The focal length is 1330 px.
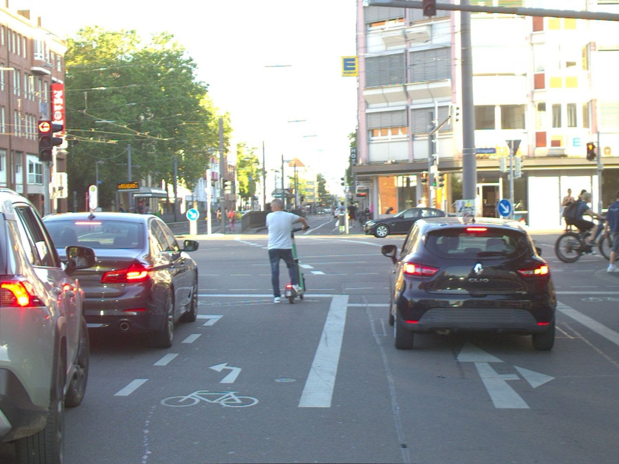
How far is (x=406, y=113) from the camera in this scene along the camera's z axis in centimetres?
7188

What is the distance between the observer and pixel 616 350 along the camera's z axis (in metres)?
14.8

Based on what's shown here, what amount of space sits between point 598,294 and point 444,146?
4360cm

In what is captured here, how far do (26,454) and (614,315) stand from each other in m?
13.3

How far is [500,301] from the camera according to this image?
13.8 meters

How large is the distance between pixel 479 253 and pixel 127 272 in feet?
12.0

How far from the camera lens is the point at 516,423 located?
32.2 ft

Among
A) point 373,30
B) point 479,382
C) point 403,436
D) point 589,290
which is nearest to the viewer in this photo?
point 403,436

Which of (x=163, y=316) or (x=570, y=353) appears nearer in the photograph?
(x=163, y=316)

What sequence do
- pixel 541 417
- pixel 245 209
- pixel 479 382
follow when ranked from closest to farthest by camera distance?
pixel 541 417
pixel 479 382
pixel 245 209

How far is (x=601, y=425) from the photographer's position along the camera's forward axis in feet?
31.8

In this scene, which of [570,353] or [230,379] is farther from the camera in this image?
[570,353]

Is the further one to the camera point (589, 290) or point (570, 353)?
point (589, 290)

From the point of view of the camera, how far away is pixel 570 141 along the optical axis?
68.9 metres

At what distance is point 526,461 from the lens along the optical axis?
8.33 m

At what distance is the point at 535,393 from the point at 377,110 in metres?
62.6

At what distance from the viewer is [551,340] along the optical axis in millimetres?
14037

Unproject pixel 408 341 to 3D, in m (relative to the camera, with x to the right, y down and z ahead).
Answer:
(1.06, 1.17, 14.24)

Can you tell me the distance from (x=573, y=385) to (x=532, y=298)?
2041mm

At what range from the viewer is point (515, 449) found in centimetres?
879

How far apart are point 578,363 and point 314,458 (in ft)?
18.9

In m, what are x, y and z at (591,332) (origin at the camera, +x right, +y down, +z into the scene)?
(3.57, 1.27, 16.81)

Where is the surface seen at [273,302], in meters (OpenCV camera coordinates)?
(-0.57, 1.12, 21.04)
